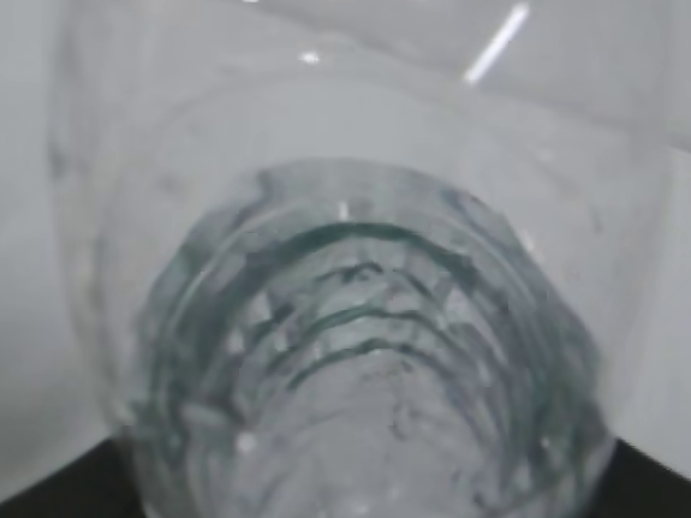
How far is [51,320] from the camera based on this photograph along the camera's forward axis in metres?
0.247

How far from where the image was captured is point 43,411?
0.218m

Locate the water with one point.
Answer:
(367,374)

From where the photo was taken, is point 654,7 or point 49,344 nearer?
point 49,344

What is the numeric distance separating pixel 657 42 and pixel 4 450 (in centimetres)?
41.8

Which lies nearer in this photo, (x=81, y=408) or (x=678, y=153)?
(x=81, y=408)

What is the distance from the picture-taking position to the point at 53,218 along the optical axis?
28.7 centimetres

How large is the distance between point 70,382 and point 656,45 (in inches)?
15.39

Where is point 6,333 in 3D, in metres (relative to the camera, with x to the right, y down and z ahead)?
(-0.133, 0.029, 0.239)

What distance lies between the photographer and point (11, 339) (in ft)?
0.778

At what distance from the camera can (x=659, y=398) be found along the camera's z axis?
0.268 metres

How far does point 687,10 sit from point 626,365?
0.239 meters

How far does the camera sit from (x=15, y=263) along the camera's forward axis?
10.40 inches

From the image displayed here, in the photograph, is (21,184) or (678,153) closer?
(21,184)

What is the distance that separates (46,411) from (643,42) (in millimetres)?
396

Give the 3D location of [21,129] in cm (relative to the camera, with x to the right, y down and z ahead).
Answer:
(-17.9, -7.2, 32.8)

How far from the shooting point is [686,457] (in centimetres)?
24.8

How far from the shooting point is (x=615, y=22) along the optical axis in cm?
37.7
